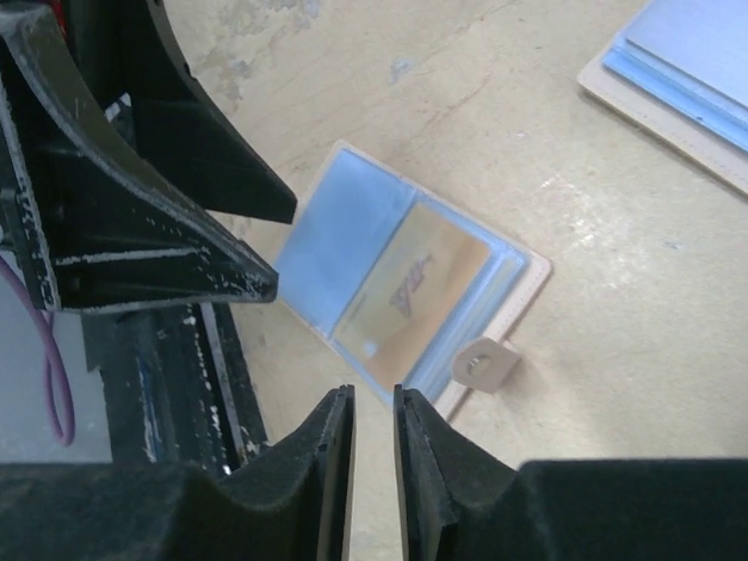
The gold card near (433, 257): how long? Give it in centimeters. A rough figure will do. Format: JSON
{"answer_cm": 9}
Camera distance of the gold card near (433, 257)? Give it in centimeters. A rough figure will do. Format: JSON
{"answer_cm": 26}
